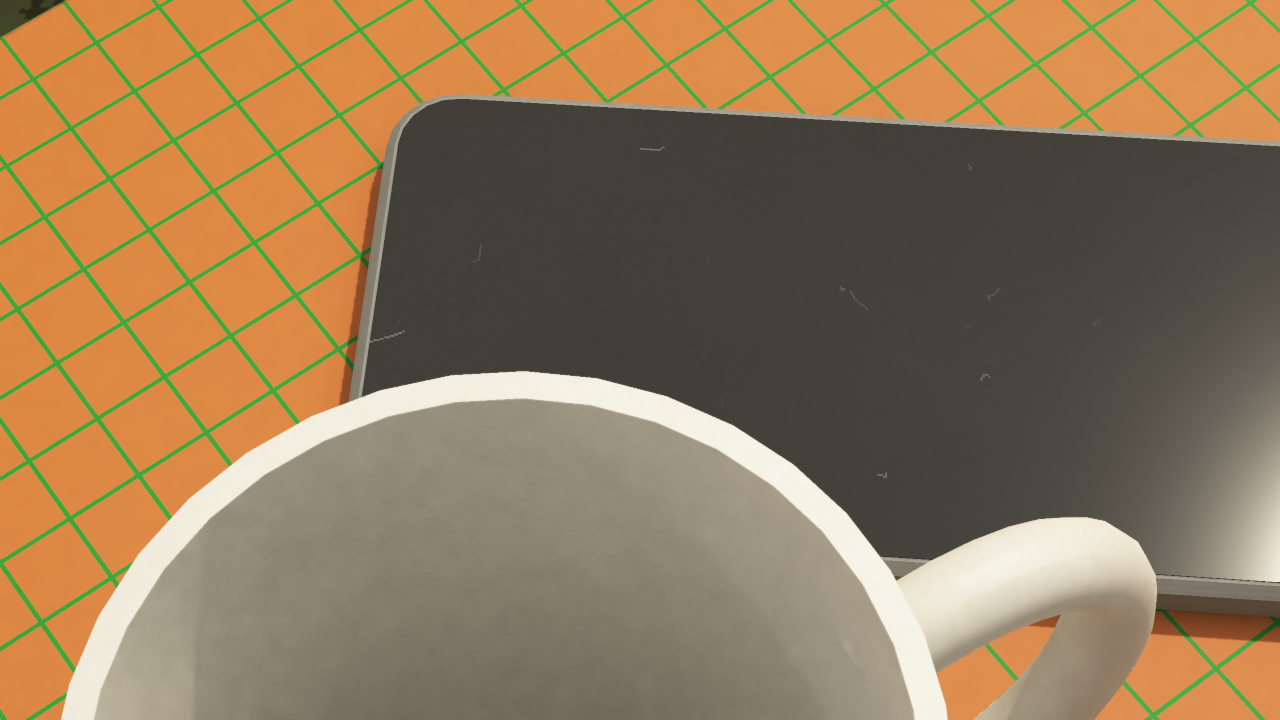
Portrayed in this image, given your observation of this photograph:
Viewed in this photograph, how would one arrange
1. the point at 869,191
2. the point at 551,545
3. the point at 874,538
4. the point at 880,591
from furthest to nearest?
1. the point at 869,191
2. the point at 874,538
3. the point at 551,545
4. the point at 880,591

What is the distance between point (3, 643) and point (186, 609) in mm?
107

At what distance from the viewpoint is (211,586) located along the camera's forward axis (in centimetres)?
27.2

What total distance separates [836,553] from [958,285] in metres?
0.128

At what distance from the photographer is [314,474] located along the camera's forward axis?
27.1 cm

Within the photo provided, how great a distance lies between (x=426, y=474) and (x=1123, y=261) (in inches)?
5.51

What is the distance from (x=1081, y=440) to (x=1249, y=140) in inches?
2.22

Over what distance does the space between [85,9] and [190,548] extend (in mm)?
176

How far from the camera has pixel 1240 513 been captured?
36.6 centimetres

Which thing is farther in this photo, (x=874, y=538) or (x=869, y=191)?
(x=869, y=191)

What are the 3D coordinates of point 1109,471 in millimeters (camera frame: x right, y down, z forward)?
(63, 15, 369)

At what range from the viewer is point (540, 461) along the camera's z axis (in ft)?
0.919

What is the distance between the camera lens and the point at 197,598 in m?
0.271

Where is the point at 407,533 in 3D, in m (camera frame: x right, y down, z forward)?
(-0.025, 0.018, 0.291)

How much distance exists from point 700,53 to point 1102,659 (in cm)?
14.1

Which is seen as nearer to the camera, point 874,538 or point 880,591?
point 880,591

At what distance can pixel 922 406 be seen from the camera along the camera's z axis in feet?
1.228

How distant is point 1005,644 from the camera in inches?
14.41

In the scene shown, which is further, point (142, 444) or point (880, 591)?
point (142, 444)

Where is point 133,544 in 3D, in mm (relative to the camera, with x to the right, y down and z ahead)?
(-69, 25, 375)

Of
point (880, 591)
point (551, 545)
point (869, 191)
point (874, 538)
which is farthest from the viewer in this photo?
point (869, 191)

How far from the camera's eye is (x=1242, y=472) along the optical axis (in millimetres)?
369

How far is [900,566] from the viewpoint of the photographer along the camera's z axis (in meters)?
0.364
